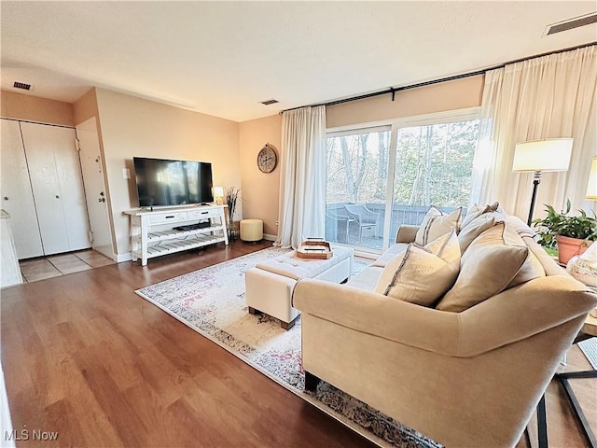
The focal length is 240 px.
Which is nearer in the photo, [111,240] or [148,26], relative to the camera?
[148,26]

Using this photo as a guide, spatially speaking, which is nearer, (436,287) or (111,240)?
(436,287)

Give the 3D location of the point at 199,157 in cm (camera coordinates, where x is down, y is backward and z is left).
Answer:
(-124, -445, 185)

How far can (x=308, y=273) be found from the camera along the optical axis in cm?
205

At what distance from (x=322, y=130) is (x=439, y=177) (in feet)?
6.28

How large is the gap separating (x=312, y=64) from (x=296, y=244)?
9.06ft

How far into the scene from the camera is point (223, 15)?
5.80ft

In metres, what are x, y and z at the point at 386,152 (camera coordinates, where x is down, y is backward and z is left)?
(-1.06, -3.54, -1.30)

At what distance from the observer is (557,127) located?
2.38 meters

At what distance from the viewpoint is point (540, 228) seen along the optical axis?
256 cm

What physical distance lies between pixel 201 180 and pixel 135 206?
1.12 m

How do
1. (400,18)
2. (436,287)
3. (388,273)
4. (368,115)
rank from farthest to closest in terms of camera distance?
1. (368,115)
2. (400,18)
3. (388,273)
4. (436,287)

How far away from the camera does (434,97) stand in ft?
10.00

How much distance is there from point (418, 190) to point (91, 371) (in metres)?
3.78

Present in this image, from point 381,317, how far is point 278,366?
3.10ft

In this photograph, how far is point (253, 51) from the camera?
2271 millimetres

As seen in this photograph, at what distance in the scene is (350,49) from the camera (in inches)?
87.8

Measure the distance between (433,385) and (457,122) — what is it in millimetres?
3144

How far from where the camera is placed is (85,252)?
410 centimetres

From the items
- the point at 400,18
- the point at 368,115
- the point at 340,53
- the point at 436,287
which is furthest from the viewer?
the point at 368,115

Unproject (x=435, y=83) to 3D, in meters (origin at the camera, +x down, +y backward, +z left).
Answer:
(-1.76, -3.00, -1.71)

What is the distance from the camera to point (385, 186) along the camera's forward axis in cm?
358

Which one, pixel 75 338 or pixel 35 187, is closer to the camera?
pixel 75 338
